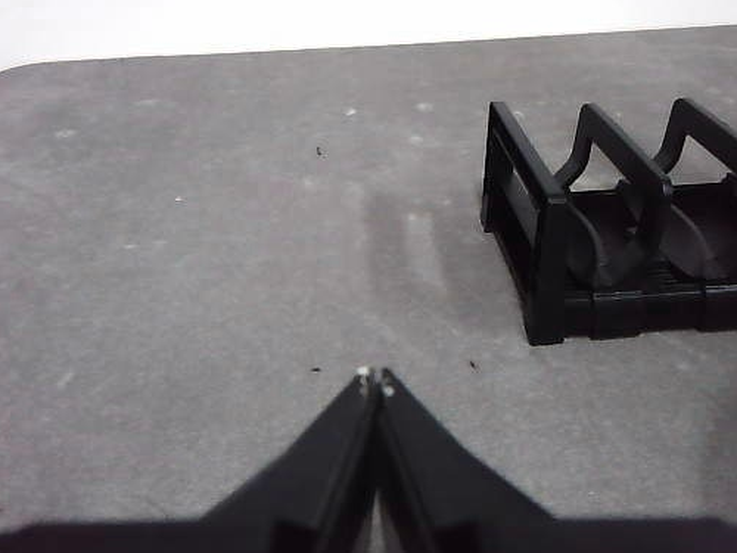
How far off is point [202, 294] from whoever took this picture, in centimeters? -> Its depth is about 35.6 centimeters.
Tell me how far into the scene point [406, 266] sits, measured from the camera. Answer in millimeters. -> 373 millimeters or so.
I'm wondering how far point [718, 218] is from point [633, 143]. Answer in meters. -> 0.108 meters or so.
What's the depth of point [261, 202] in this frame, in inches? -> 17.3 inches.
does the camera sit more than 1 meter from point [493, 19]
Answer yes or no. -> no
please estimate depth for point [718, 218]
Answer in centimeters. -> About 38.6 centimeters.
